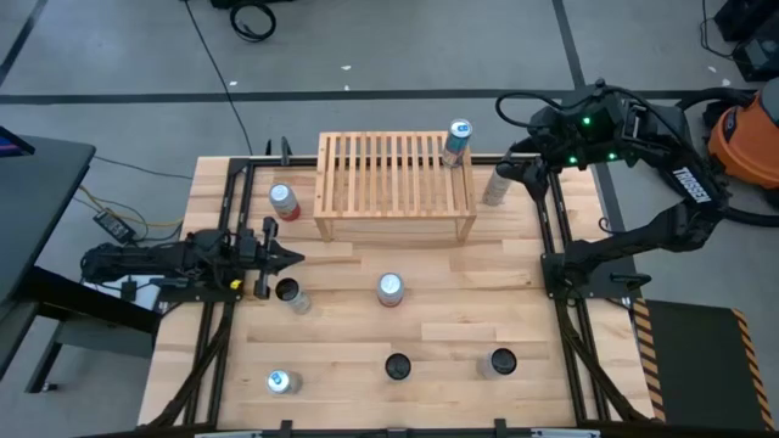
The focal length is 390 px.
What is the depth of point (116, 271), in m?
0.89
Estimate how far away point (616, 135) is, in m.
0.57
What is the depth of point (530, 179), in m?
0.62
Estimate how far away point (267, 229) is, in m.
0.86
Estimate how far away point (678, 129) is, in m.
0.53
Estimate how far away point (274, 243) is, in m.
0.86
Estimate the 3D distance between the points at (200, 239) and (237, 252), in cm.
8.8
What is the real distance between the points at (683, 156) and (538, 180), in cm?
19.1
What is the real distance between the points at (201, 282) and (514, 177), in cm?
73.8
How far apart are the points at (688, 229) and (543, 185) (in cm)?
26.6
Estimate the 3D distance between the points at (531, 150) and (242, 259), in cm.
61.6
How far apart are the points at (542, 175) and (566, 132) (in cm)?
8.2
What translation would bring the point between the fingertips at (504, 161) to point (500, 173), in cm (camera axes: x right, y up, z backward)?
-1.4, -2.6, 2.4
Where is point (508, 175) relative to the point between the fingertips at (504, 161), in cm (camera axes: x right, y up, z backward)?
-0.4, -3.2, 3.4
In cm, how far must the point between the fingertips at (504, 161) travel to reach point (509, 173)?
5.2
